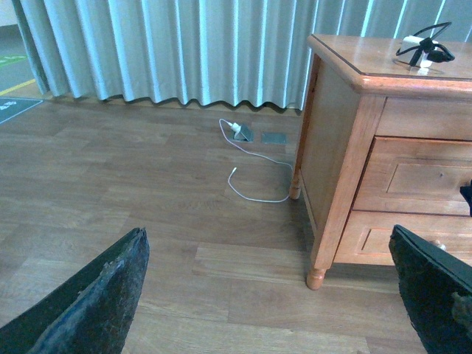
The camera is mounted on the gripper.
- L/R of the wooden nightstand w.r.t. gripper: right
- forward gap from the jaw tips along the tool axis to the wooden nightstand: 35.6 centimeters
